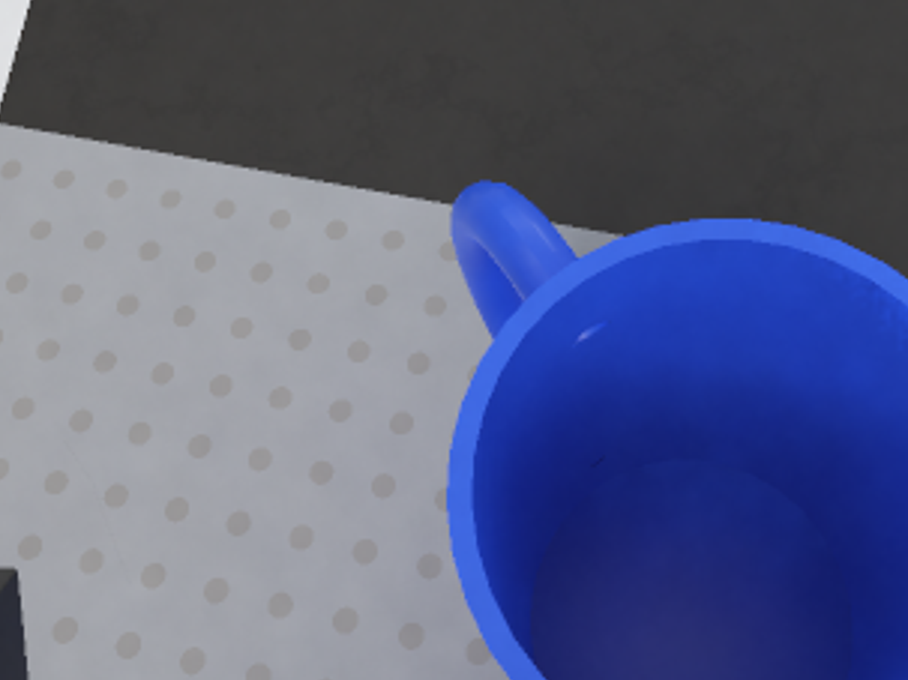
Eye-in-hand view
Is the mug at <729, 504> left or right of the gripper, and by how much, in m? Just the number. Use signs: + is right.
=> 0.036
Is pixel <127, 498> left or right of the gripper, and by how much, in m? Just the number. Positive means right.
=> -0.090
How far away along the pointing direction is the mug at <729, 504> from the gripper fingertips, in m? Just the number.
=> 0.141
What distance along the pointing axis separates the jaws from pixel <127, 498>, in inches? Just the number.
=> 5.9
